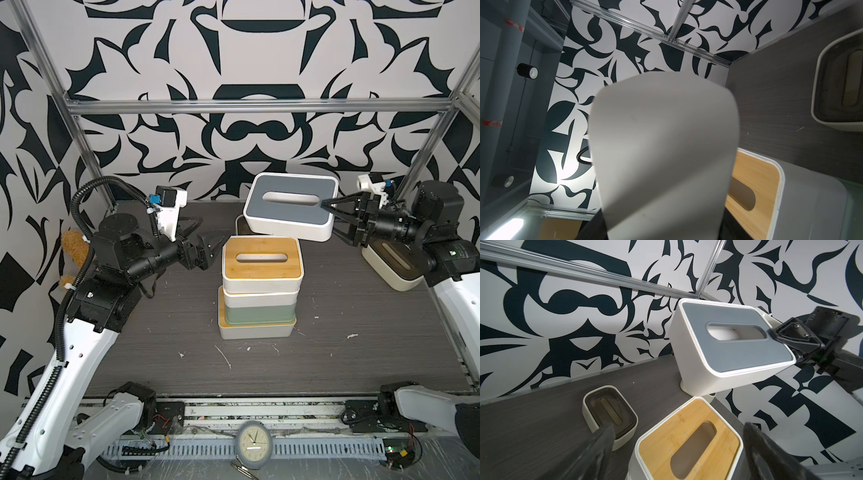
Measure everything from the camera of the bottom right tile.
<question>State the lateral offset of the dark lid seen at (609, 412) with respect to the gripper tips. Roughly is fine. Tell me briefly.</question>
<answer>Probably 22 centimeters left.</answer>
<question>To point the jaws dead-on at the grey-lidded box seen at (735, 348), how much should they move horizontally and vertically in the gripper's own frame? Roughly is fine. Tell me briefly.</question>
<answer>Shift 8 centimeters right and 1 centimeter up.</answer>
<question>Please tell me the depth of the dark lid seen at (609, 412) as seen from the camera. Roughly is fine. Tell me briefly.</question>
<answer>Around 45 centimeters.</answer>
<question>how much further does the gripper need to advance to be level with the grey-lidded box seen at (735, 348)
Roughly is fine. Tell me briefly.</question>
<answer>Roughly 11 centimeters ahead of the tips.</answer>
